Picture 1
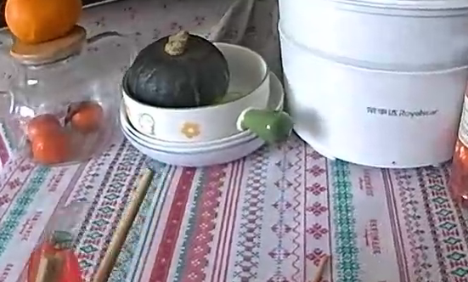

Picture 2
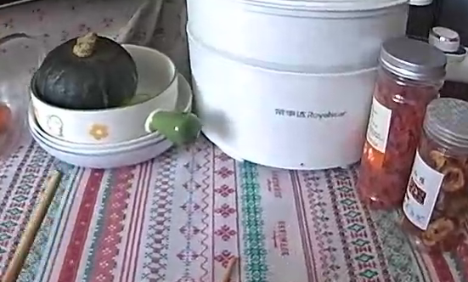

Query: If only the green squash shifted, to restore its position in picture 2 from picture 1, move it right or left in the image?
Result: Left
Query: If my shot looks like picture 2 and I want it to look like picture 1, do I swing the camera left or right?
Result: Left
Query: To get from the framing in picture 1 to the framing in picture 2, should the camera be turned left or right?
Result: Right
